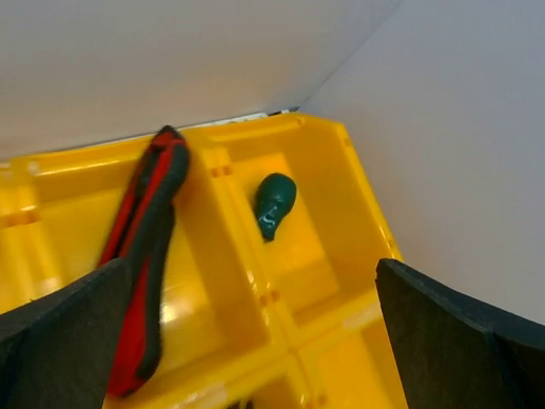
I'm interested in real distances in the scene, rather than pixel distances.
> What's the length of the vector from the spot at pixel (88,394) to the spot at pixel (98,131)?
22.3cm
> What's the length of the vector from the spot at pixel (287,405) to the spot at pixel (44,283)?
16.9cm
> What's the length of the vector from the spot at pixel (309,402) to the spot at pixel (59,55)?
24.4cm
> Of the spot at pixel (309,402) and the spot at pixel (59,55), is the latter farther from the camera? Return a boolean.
False
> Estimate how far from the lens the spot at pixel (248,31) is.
25.8cm
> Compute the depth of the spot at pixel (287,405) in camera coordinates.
27.2cm
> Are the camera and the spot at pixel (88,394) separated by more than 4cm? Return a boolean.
True
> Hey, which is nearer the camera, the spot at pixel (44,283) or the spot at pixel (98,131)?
The spot at pixel (44,283)
